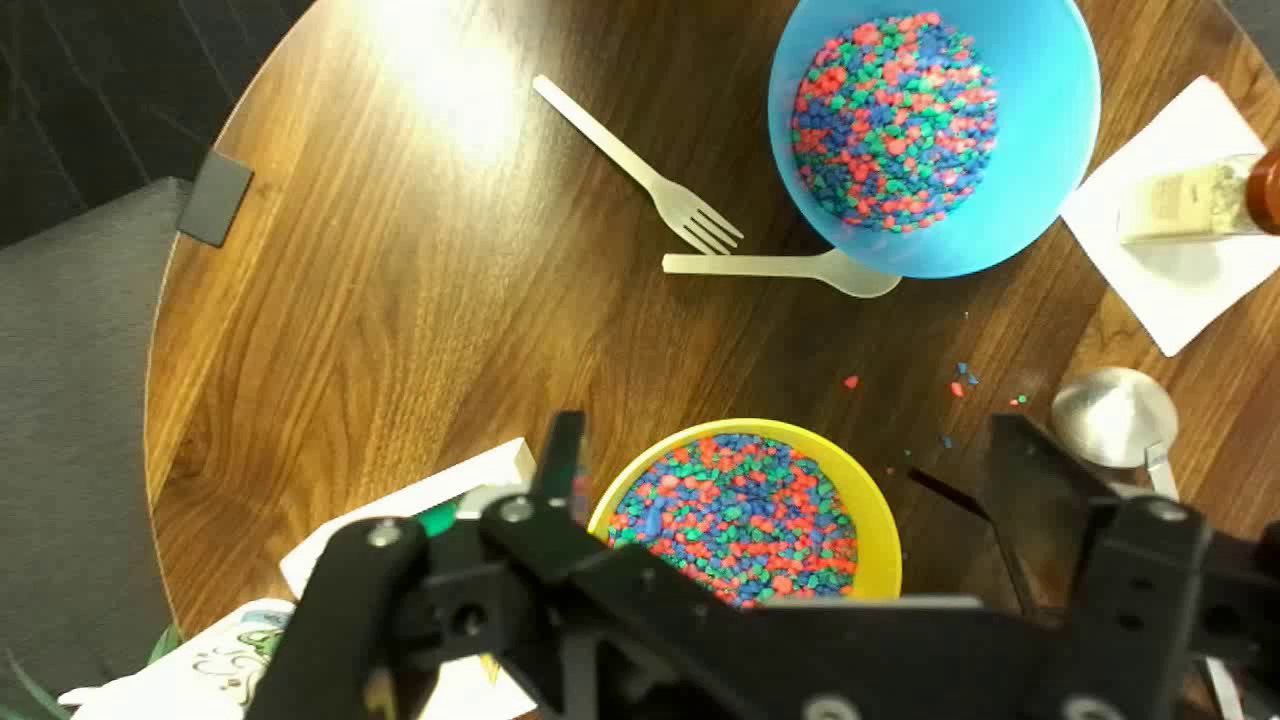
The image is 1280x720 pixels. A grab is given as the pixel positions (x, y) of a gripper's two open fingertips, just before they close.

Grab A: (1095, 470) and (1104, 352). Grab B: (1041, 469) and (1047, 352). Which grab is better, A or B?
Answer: A

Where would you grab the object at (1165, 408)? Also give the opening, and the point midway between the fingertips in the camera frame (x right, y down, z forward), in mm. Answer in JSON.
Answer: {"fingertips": [[1054, 462], [1155, 364]], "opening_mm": 86, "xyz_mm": [286, 31, 458]}

